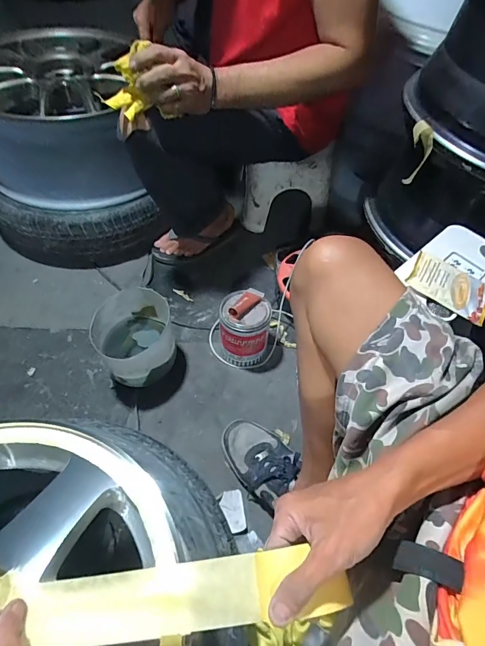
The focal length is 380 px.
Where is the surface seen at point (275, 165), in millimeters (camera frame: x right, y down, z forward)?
(83, -394, 947)

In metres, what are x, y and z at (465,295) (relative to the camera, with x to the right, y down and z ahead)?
(0.298, -0.037, 0.507)

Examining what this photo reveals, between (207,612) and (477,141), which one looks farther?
(477,141)

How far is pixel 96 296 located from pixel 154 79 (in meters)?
0.53

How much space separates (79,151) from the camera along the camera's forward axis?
826 millimetres

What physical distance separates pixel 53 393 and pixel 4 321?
236 millimetres

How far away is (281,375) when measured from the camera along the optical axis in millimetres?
818

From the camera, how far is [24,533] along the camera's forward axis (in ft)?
1.24

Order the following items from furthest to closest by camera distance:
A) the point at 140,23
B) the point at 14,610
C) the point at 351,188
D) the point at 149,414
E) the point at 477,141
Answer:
1. the point at 351,188
2. the point at 140,23
3. the point at 149,414
4. the point at 477,141
5. the point at 14,610

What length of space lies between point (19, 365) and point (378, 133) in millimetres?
1015

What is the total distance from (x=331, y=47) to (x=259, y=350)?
0.55 meters

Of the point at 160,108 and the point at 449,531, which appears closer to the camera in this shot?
the point at 449,531

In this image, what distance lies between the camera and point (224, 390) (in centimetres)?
78.8

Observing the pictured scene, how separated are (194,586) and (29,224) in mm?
846

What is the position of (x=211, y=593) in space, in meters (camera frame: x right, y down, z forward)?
(-0.026, 0.228, 0.319)

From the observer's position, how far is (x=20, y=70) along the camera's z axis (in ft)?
2.68

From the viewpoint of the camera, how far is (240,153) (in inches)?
34.44

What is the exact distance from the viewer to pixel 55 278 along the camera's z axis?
95.4 centimetres

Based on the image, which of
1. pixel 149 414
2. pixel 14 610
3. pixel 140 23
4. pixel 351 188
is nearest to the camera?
pixel 14 610

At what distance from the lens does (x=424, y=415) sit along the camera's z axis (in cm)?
38.7

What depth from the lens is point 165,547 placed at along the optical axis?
0.36 m

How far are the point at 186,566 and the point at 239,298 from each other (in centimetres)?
50.7

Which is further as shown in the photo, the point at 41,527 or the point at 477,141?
the point at 477,141
